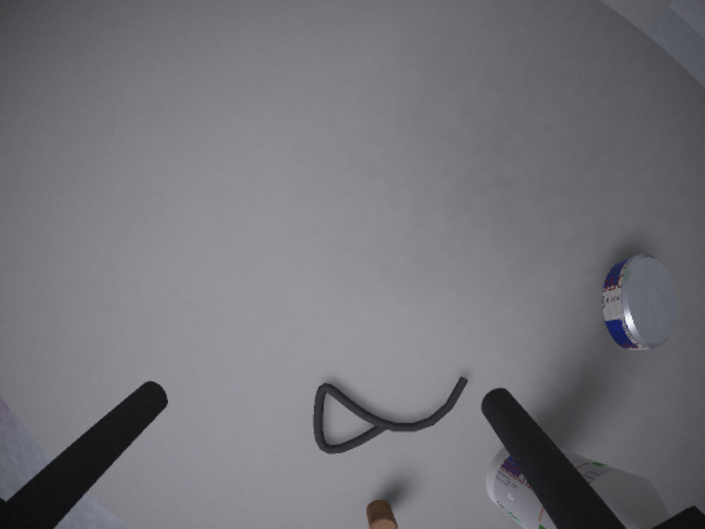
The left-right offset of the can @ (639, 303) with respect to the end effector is 25.1 centimeters right.
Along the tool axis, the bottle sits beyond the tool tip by 1.5 centimeters.
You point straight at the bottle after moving 14.1 centimeters right and 7.0 centimeters down.
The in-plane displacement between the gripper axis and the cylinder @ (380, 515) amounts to 2.9 centimeters right and 13.2 centimeters down.
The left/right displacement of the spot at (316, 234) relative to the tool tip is 1.7 centimeters left.
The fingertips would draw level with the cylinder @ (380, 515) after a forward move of 7.5 centimeters.
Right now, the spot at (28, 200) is 38.9 centimeters from the gripper tips.
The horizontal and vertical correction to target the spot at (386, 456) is 3.4 centimeters right and 10.9 centimeters down.
